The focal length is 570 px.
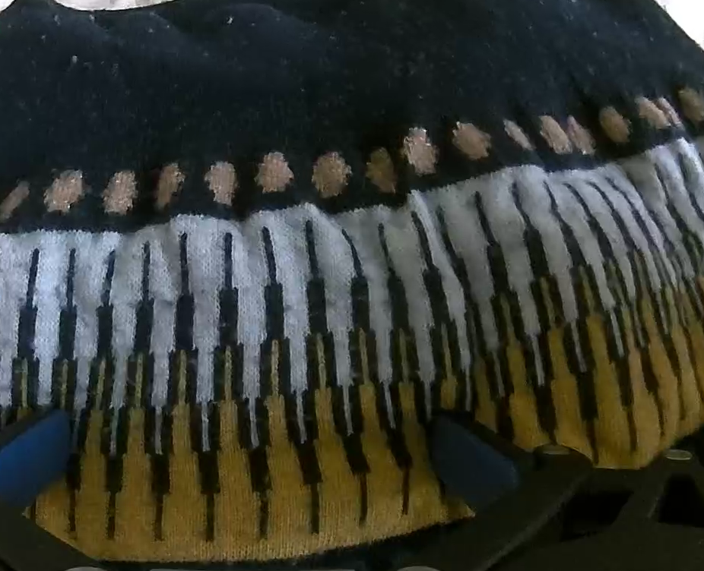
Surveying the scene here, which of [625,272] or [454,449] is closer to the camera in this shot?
[454,449]

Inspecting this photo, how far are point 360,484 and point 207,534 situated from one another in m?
0.035

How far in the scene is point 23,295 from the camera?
0.115m

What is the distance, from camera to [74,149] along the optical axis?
12.8cm

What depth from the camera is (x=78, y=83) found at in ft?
0.439

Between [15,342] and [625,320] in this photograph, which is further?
[625,320]

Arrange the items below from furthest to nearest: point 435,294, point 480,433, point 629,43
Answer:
point 629,43 → point 435,294 → point 480,433

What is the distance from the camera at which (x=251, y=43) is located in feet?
0.486

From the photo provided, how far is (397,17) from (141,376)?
0.126 metres

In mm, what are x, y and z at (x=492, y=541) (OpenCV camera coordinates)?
(20, 35, 71)

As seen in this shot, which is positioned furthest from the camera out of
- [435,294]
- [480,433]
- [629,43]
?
[629,43]

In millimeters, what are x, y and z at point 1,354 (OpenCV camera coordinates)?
(-79, 16, 111)

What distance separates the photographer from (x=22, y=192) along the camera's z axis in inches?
4.79

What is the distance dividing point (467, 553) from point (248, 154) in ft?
0.338

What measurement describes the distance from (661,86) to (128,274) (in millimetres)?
175

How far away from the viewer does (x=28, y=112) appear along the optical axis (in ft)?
0.417

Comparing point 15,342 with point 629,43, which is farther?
point 629,43

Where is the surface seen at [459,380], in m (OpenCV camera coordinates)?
(0.025, 0.022, 0.129)

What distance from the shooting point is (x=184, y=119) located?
0.136m

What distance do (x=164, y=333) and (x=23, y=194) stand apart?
52 mm

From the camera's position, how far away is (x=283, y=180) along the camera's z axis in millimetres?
132

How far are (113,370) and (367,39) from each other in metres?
0.114

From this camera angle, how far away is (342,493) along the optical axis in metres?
0.118
